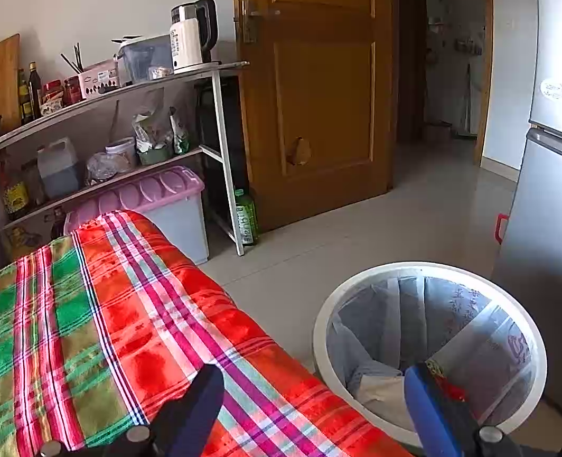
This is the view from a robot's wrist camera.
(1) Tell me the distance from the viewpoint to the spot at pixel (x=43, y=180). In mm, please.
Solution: Approximately 1010 millimetres.
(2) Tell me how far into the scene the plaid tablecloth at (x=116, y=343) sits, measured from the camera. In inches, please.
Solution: Its depth is about 9.4 inches.
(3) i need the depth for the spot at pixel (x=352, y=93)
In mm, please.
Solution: 1356 millimetres from the camera.
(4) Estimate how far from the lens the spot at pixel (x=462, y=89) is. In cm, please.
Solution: Roughly 298.0 centimetres from the viewpoint.
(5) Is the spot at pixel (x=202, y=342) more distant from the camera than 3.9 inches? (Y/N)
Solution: Y
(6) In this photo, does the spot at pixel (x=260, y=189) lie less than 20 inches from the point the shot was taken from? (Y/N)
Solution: N
